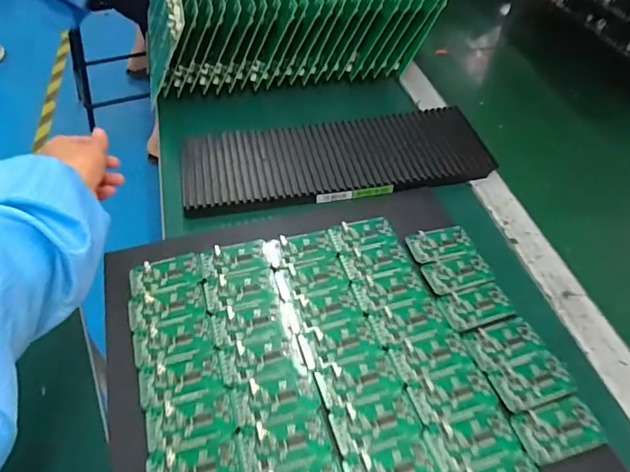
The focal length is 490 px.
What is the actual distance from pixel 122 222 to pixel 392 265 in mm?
1522

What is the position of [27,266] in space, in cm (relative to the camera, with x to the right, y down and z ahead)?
(-19.3, 2.1, 32.5)

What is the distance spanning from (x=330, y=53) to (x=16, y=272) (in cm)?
58.8

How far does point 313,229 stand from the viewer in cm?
57.6

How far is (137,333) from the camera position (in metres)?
0.481

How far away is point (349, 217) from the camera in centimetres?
59.4

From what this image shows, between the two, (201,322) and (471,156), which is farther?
(471,156)

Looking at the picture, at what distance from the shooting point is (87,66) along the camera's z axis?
173.1 cm

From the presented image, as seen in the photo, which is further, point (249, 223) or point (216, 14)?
point (216, 14)

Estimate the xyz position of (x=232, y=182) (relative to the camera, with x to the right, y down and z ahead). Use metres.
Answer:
(-0.104, -0.068, 0.609)

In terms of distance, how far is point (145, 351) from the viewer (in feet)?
1.528

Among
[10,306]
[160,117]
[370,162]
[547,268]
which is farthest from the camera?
[160,117]

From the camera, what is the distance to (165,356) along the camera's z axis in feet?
1.518

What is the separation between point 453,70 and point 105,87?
48.78 inches

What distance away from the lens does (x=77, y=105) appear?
71.34 inches

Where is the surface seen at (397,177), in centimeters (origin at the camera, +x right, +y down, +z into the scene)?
(10.7, -7.7, 63.2)

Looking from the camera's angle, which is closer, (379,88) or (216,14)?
(216,14)

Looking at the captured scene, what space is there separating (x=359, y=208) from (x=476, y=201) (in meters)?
0.152

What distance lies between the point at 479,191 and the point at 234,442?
42.6 centimetres

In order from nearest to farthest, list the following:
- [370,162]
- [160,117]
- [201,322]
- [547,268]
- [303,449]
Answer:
[303,449] → [201,322] → [547,268] → [370,162] → [160,117]

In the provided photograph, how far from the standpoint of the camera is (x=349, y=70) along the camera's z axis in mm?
787

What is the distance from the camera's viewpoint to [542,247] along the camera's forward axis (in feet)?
1.885

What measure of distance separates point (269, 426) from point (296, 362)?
0.209 feet
